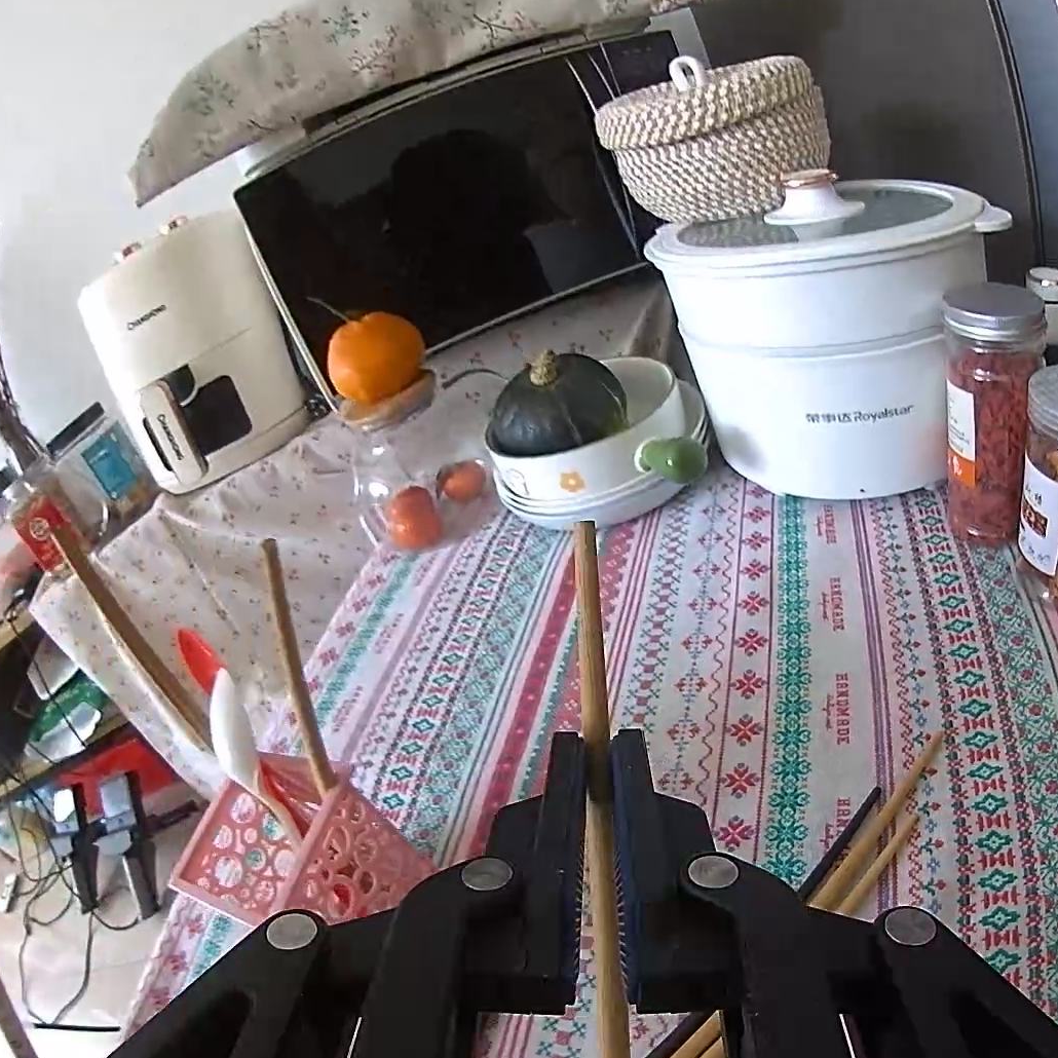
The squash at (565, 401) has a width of 95 millimetres.
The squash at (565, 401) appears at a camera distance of 422 millimetres.
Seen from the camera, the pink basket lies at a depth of 219 millimetres.
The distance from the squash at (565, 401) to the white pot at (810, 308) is 185 millimetres.
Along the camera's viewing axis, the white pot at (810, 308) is 297 millimetres out.
